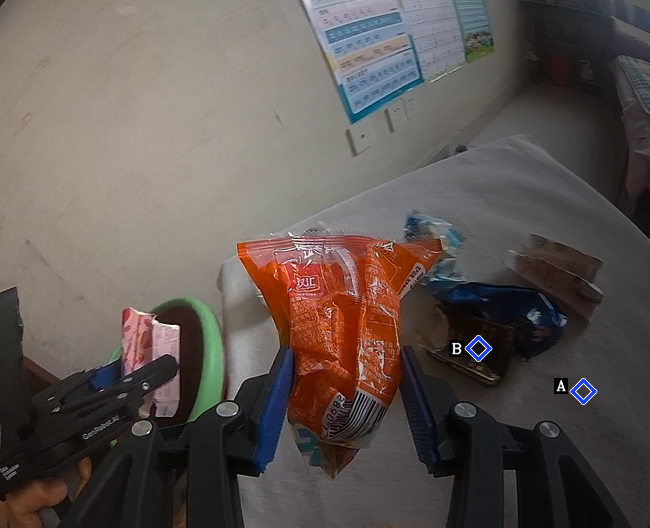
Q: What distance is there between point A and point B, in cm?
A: 11.2
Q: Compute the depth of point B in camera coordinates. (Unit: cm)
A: 21.3
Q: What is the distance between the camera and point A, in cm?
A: 15.7
